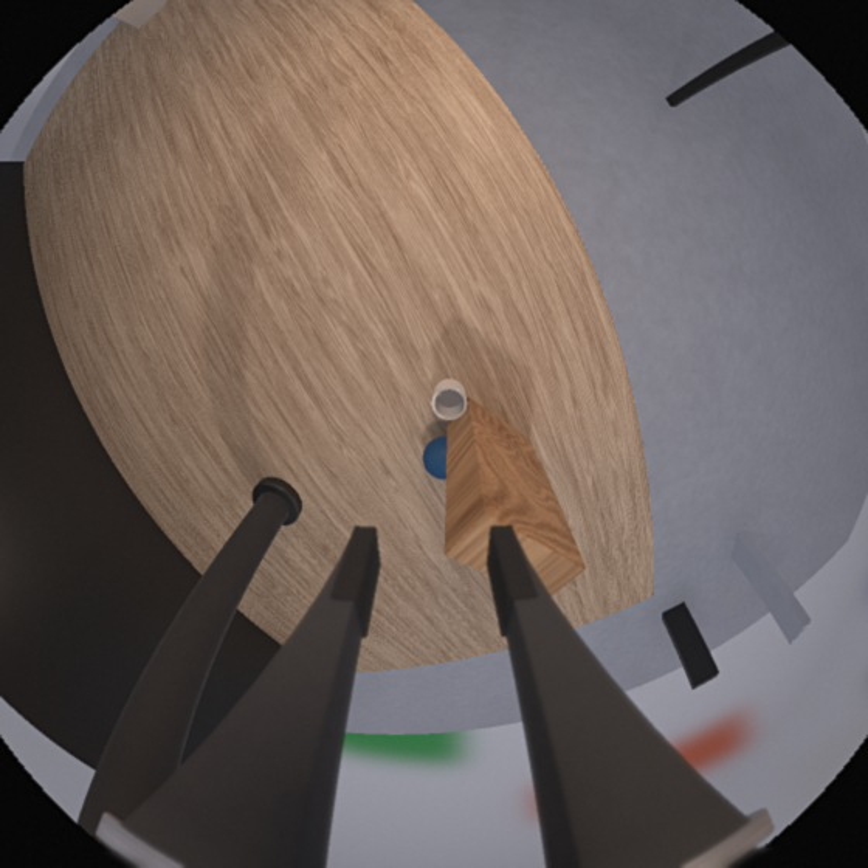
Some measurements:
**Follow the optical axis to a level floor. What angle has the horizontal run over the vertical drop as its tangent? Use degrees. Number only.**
25

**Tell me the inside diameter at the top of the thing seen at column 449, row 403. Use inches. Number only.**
1.4

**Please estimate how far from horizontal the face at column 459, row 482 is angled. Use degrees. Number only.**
90

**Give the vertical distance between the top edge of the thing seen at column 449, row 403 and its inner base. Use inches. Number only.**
1.3

